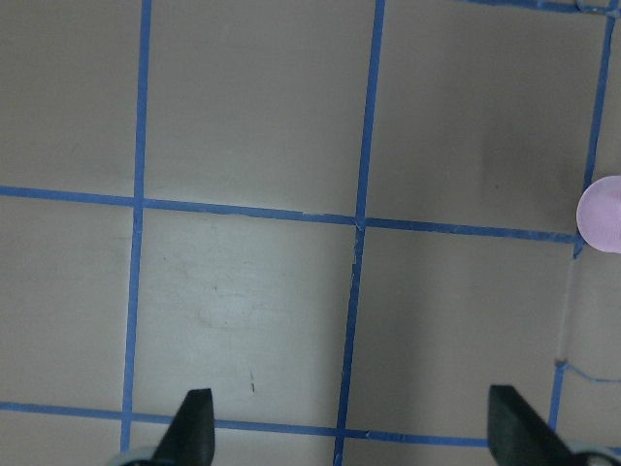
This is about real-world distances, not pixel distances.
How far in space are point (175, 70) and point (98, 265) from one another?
226mm

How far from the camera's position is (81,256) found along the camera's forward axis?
19.34 inches

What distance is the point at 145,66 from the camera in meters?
0.47

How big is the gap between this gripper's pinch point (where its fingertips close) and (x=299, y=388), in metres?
0.37

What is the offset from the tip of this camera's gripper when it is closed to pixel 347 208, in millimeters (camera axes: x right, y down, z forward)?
(25, -86, 328)

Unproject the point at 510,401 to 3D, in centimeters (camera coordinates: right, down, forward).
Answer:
(5.8, 4.9, 13.2)

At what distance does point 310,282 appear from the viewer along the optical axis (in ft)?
1.63

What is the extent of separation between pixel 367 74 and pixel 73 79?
31.0 centimetres

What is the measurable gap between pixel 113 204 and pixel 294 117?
217mm

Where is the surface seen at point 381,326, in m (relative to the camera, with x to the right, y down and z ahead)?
(0.076, 0.102, 0.502)

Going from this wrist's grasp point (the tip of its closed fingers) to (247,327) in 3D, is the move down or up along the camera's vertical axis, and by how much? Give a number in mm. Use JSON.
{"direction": "down", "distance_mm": 46}

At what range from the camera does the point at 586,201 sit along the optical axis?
486 mm

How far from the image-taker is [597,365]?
508mm

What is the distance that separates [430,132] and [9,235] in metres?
0.47

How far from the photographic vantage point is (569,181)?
1.599ft

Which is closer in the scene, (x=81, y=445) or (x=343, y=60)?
(x=343, y=60)

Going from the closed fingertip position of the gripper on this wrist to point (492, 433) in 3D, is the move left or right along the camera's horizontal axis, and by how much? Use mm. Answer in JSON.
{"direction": "right", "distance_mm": 44}

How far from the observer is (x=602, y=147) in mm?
484

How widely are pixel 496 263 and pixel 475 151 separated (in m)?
0.12

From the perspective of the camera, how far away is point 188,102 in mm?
476

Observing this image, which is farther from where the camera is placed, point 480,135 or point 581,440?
point 581,440

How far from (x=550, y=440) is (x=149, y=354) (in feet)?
1.53

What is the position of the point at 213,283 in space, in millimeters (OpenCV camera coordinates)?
(-109, 54, 495)

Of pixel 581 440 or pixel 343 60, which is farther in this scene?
pixel 581 440

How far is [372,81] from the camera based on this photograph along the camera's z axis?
1.562 ft
